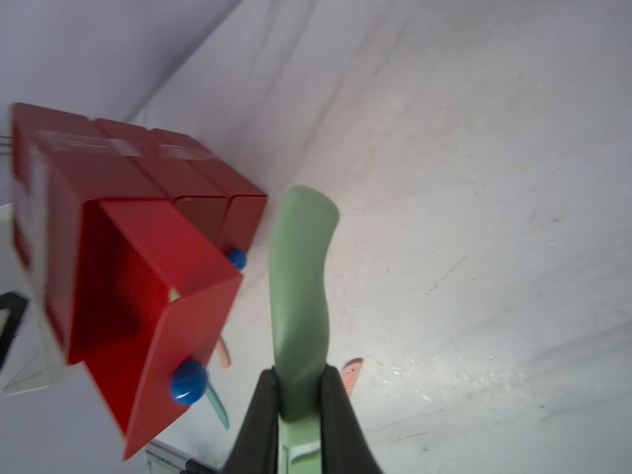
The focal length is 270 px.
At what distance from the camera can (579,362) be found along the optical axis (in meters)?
0.237

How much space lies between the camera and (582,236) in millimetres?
227

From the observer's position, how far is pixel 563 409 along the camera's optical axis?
247mm

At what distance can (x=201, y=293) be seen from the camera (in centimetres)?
18.7

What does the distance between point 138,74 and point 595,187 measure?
661mm

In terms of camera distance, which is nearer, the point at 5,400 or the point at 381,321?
the point at 381,321

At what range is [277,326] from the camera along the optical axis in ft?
0.316

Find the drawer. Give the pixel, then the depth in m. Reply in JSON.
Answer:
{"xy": [199, 332], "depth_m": 0.212}

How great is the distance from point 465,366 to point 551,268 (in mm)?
116

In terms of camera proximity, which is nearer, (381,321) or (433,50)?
(433,50)

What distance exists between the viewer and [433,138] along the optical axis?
0.271m

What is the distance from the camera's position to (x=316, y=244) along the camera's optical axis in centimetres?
9.1

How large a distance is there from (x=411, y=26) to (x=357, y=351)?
33.8cm

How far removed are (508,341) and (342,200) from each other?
0.206 meters

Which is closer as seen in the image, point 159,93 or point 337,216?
point 337,216

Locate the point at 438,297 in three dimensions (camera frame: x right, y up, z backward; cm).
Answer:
(12.5, -5.8, -28.5)

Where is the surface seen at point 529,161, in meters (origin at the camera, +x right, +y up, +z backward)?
(0.179, 0.059, -0.237)

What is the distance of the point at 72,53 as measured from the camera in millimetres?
399
